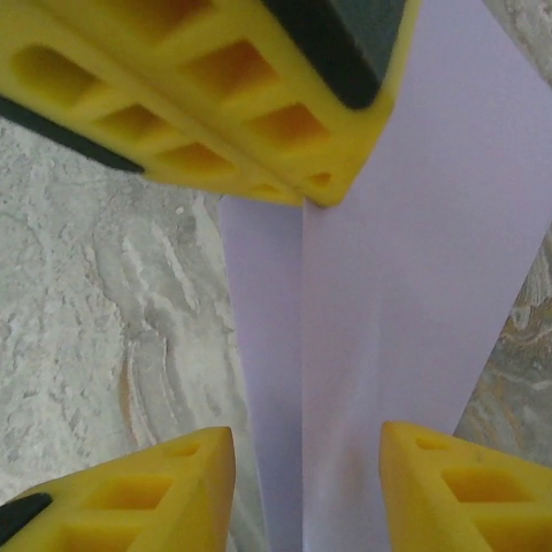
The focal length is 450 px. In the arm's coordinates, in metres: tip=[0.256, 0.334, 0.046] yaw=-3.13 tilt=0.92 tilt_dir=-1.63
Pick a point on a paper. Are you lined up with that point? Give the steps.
Paper: at (415, 267)
Going straight down, the gripper lands at: (303, 453)
Gap right in the image ≈ 0.037 m
Gap up in the image ≈ 0.056 m
Image right, in the arm's axes = (cos(yaw), sin(yaw)) = (cos(-3.13), sin(-3.13)) = (-1.000, -0.012)
Image up, in the arm's axes = (-sin(yaw), cos(yaw)) = (0.012, -1.000)
Move = gap right × image right + gap up × image up = 0.037 × (-1.000, -0.012) + 0.056 × (0.012, -1.000) = (-0.036, -0.056) m
New position = tip + move = (0.256, 0.334) + (-0.036, -0.056) = (0.220, 0.278) m
Distance to move = √((-0.036)² + (-0.056)²) = 0.067 m
Lined up (within 0.02 m)? 0.067 ≥ 0.02, so no
